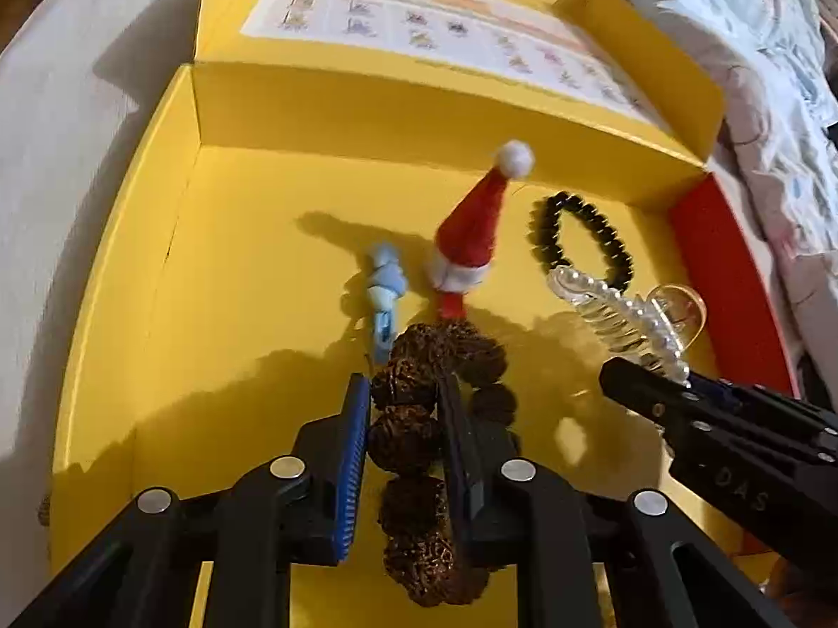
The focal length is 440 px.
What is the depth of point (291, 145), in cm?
21.7
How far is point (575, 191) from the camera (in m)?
0.255
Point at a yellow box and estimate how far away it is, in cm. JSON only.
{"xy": [222, 329], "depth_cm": 16.9}
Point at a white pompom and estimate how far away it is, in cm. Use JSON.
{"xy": [513, 160], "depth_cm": 15.2}
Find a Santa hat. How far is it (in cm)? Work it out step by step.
Location: (465, 237)
Edge pixels: (448, 215), (494, 235)
Apparent size = √((494 − 448)² + (235 − 215)²) = 50 px
True size ≈ 2.1 cm
Distance = focal length × true size ÷ apparent size = 440 × 2.1 ÷ 50 = 18.5 cm
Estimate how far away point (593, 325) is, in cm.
17.3
